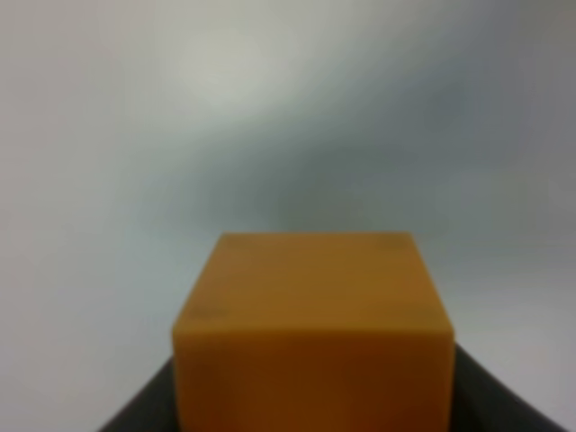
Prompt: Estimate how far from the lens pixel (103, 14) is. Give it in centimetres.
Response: 14.6 centimetres.

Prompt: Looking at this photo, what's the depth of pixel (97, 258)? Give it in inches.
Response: 6.7 inches.

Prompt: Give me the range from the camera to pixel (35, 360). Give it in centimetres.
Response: 18.7 centimetres.

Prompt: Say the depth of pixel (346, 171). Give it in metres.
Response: 0.151 metres.

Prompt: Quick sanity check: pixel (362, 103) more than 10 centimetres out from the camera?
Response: Yes.

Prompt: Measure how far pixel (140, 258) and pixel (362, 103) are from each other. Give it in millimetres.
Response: 82 millimetres.

